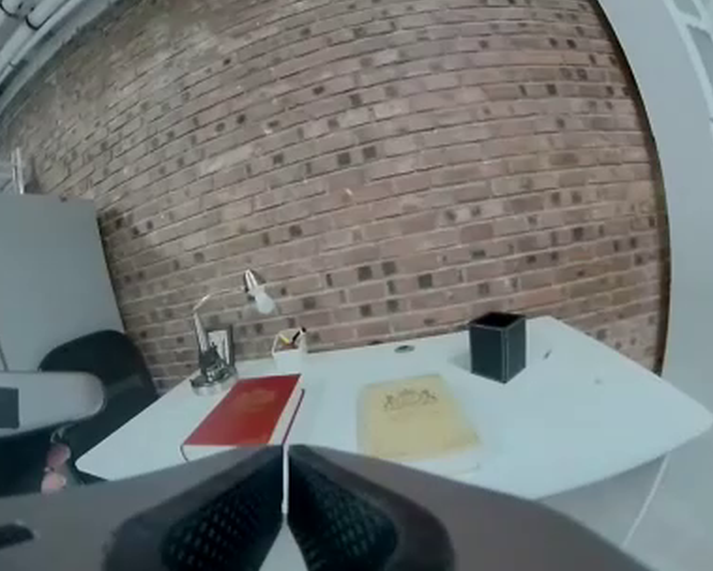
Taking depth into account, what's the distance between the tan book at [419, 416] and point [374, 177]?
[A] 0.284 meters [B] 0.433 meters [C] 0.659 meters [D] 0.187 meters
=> [C] 0.659 meters
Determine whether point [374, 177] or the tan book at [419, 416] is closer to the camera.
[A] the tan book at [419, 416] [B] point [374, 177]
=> [A] the tan book at [419, 416]
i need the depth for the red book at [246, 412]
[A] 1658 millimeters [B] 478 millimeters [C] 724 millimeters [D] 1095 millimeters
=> [B] 478 millimeters
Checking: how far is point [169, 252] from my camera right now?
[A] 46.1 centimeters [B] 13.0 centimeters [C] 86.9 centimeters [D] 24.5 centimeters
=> [C] 86.9 centimeters
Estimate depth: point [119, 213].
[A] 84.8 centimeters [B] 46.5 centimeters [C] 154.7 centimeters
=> [A] 84.8 centimeters
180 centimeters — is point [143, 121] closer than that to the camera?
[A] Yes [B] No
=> [A] Yes
